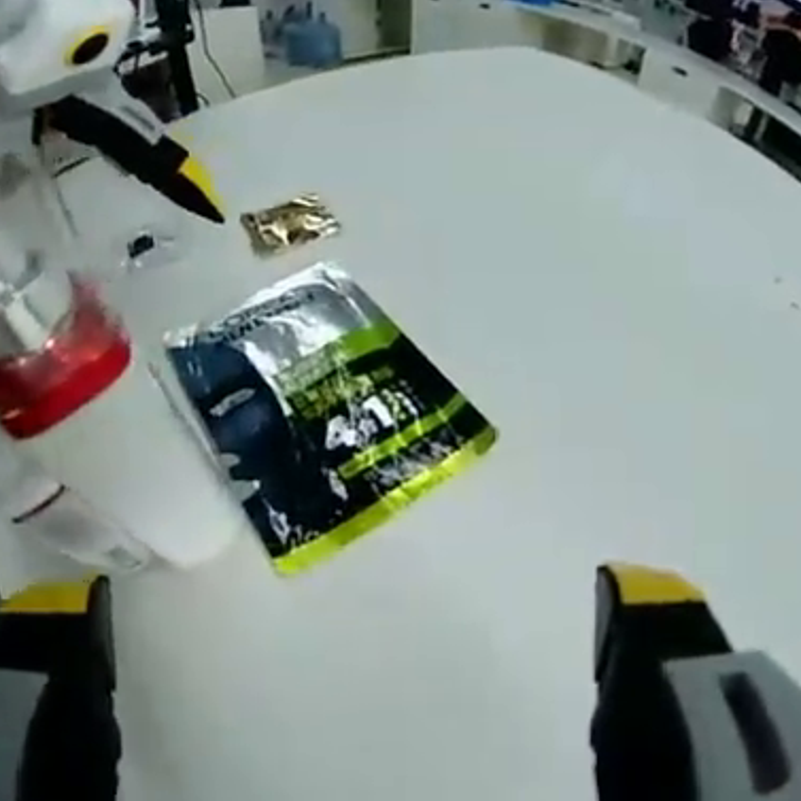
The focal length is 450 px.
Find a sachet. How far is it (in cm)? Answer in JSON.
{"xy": [317, 411], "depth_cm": 21.4}
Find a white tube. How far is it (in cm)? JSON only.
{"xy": [158, 496], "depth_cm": 12.0}
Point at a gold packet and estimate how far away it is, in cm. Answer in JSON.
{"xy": [285, 219], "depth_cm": 31.9}
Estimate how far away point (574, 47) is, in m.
2.019
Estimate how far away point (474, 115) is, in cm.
44.9
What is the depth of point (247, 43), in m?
1.526
